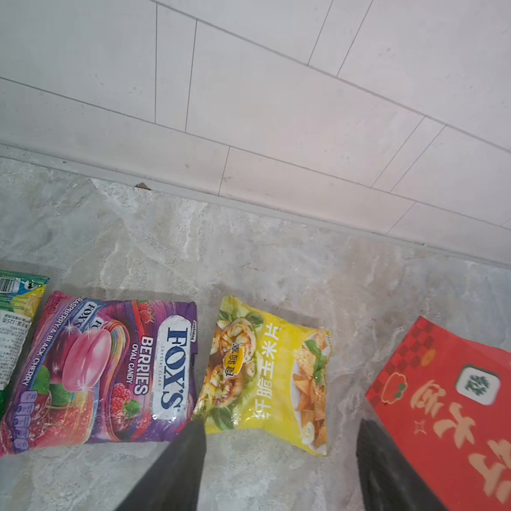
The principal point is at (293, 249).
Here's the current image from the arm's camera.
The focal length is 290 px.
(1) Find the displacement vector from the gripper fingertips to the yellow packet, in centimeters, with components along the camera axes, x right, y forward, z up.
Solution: (-1.1, 20.8, -5.3)
